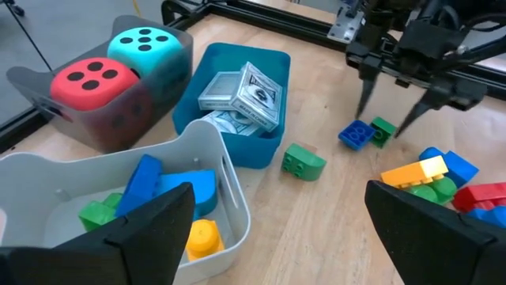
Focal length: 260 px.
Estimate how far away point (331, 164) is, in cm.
34.4
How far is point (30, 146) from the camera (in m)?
0.325
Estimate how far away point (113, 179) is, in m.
0.282
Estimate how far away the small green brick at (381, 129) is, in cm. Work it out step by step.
True size ≈ 3.6 cm
Endpoints: (372, 143), (387, 121)
Size in pixels = √((387 - 372)² + (143 - 121)²) = 27 px
Distance from the camera = focal length · true size / size in pixels = 260 · 3.6 / 27 = 34.7 cm
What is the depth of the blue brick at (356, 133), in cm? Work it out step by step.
True size ≈ 3.6 cm
Endpoints: (348, 126), (366, 143)
Size in pixels = √((366 - 348)² + (143 - 126)²) = 25 px
Distance from the camera = focal length · true size / size in pixels = 260 · 3.6 / 25 = 37.4 cm
